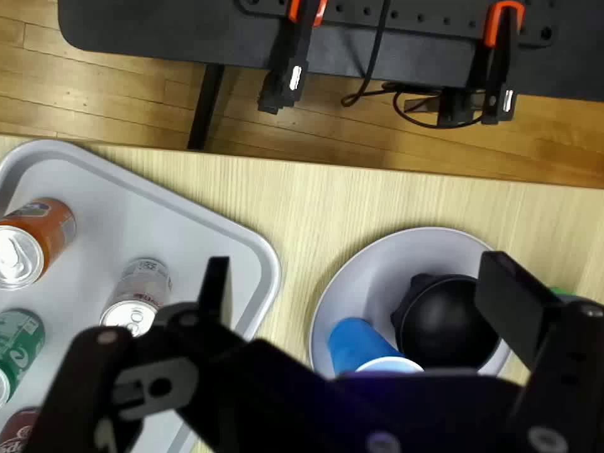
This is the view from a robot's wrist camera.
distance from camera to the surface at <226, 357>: 0.09 m
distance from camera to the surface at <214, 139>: 1.19 m
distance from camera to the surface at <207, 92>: 1.04 m
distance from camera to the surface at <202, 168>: 0.47 m
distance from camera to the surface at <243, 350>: 0.10 m
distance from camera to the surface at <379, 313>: 0.56 m
